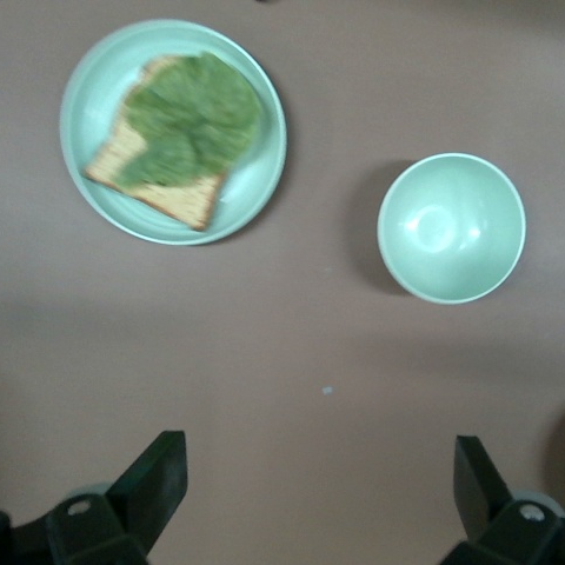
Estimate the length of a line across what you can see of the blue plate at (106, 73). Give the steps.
Physical size ≈ 20.1 cm
Opposite edges: (60, 132), (285, 132)
Size in pixels = 285 - 60 = 225 px
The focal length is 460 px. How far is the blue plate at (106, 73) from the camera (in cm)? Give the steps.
Distance = focal length × physical size / size in pixels = 460 × 20.1 / 225 = 41.1 cm
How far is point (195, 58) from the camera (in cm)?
40.4
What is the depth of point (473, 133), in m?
0.454
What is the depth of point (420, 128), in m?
0.450
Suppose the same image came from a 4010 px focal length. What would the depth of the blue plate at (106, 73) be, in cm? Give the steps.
Distance = focal length × physical size / size in pixels = 4010 × 20.1 / 225 = 358.2 cm
